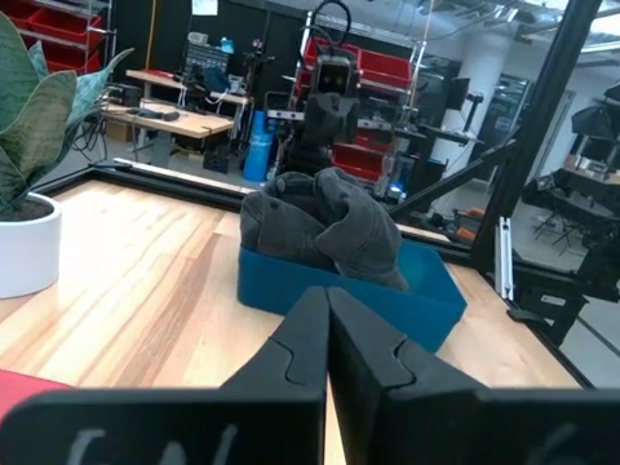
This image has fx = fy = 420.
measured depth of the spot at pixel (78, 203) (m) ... 0.6
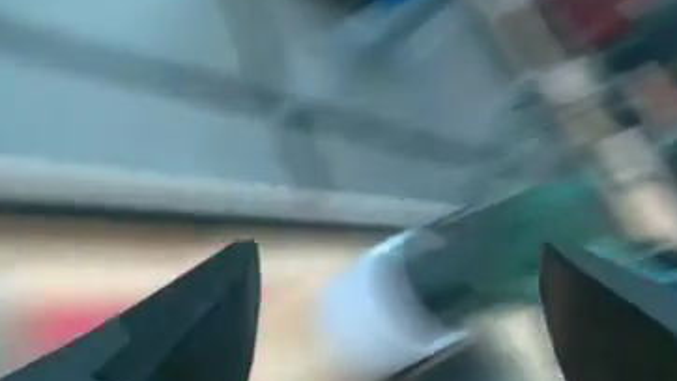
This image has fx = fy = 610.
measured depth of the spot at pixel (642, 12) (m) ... 3.6
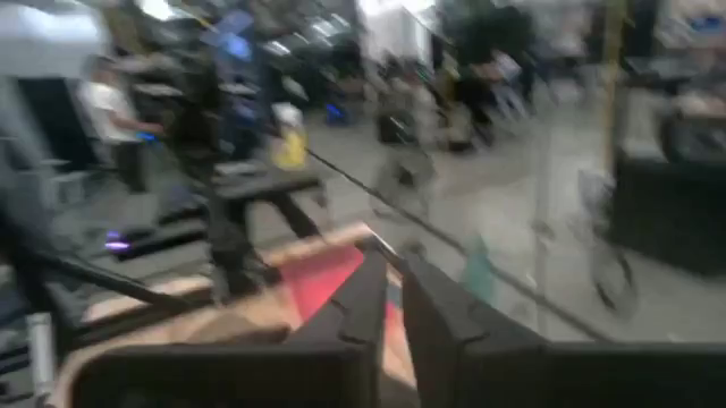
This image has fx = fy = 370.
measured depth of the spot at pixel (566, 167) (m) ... 3.6
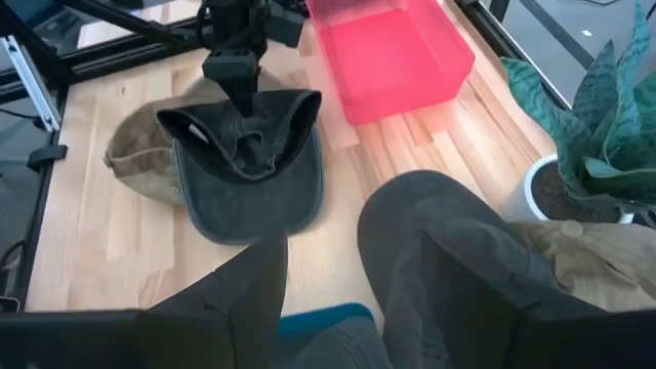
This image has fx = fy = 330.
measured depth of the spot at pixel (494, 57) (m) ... 0.5
